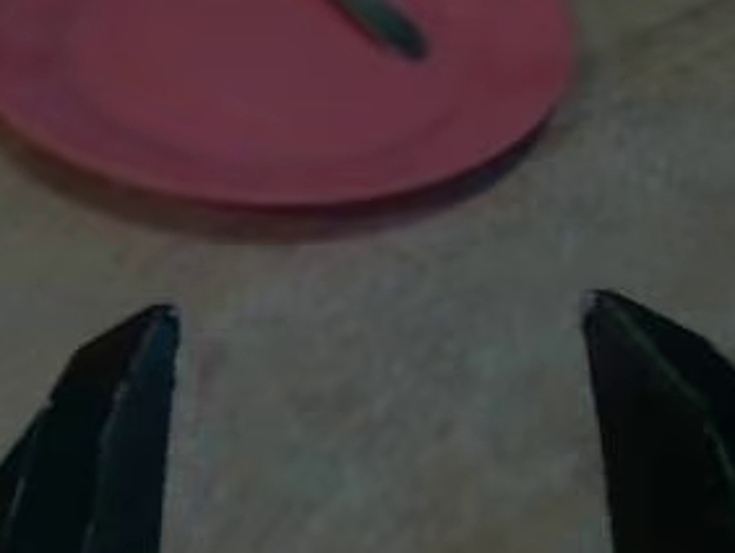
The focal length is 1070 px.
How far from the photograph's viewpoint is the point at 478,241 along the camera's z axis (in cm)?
29.7

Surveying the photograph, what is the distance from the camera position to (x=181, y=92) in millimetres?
331

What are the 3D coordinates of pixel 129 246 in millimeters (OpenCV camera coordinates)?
(-64, -8, 282)

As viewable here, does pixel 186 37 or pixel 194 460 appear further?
pixel 186 37

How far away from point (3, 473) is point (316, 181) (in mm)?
222

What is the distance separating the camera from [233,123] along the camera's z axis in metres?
0.323

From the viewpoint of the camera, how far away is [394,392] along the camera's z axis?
10.03 inches

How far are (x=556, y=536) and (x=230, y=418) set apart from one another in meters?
0.075

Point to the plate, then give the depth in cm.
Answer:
(264, 37), 35.7 cm

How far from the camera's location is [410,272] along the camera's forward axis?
285 millimetres

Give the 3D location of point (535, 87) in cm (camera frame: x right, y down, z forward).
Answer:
(5.3, -6.0, 33.9)

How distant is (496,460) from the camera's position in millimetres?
244

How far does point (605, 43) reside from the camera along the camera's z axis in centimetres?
38.0

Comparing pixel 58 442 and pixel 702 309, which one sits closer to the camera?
pixel 58 442

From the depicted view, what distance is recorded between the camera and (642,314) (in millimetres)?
101

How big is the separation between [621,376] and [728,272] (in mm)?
210

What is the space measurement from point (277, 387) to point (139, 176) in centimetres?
7.5

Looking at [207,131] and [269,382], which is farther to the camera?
[207,131]
